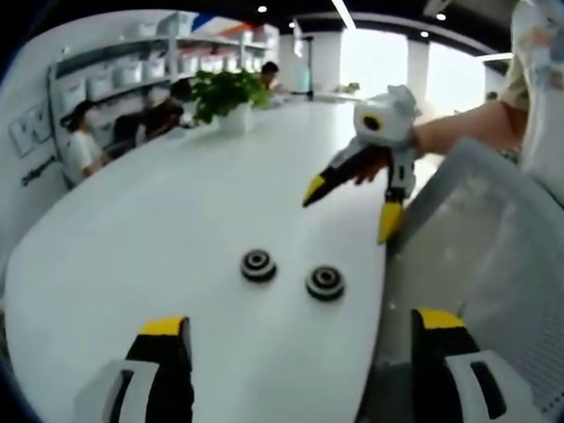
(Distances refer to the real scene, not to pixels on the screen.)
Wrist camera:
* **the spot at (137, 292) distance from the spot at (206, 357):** 142mm.
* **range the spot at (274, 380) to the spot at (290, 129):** 842mm.
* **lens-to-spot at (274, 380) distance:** 144mm.
